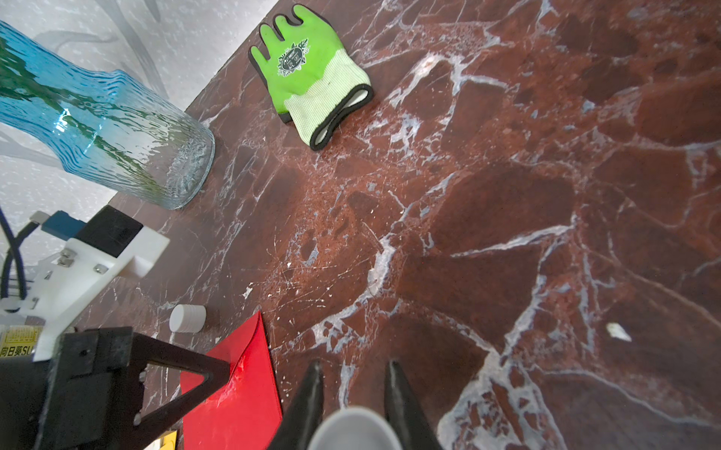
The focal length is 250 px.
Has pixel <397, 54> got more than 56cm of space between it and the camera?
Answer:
no
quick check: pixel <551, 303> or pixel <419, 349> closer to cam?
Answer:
The nearer one is pixel <551, 303>.
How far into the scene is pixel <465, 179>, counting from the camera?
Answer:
16.2cm, roughly.
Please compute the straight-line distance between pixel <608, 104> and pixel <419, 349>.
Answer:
My estimate is 16.1cm.
